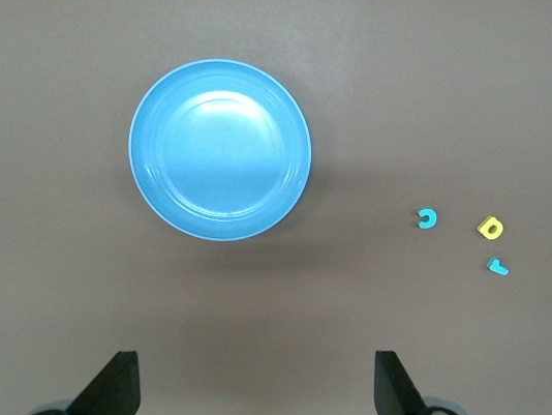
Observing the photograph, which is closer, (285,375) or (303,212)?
(303,212)

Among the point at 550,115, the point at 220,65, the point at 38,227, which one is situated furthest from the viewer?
the point at 38,227

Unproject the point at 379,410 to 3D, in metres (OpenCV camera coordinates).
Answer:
(0.037, 0.072, 0.141)

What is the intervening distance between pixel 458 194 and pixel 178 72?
349 mm

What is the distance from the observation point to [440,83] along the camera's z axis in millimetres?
445

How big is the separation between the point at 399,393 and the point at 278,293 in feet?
1.297

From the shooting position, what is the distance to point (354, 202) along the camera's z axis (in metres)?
0.478

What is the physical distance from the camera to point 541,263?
0.499m

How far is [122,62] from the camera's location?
1.445 ft

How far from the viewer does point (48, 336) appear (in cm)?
52.3

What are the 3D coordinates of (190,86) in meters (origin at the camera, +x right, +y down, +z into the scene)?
(-0.093, -0.132, 0.438)

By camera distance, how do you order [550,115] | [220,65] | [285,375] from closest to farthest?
1. [220,65]
2. [550,115]
3. [285,375]

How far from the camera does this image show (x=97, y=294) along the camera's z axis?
1.665 ft

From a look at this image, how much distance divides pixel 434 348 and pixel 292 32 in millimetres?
435

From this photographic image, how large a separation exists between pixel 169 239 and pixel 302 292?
0.584 feet

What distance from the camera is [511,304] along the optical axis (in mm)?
513

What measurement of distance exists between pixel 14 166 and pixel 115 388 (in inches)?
17.13

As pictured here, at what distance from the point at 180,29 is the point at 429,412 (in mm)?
433

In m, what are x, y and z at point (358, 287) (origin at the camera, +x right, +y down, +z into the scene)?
(0.104, 0.101, 0.505)

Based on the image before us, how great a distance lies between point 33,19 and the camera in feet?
1.409

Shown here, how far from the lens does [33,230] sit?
487 mm

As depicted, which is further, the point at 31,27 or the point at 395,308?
the point at 395,308

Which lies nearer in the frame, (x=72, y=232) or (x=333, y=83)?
(x=333, y=83)
